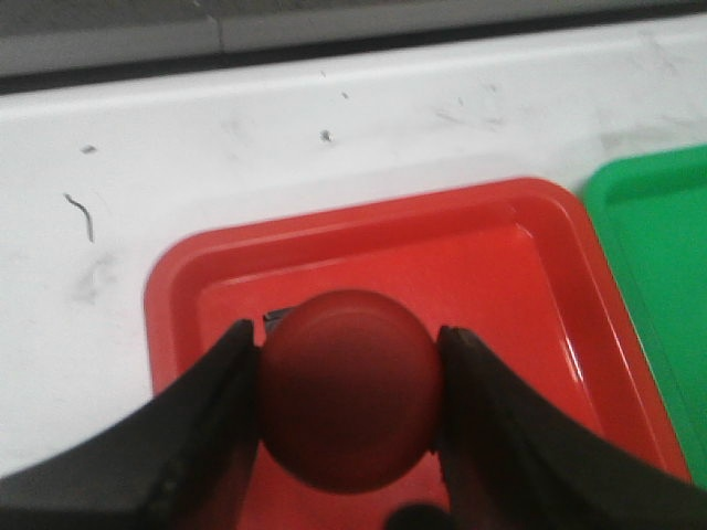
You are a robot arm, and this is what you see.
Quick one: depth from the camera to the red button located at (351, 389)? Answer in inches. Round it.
4
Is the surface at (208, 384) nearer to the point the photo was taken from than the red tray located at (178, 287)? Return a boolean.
True
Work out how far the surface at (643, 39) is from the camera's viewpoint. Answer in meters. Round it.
0.43
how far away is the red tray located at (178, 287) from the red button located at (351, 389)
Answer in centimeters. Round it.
21
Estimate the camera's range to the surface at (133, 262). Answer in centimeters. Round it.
31
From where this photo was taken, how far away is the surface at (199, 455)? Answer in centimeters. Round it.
7
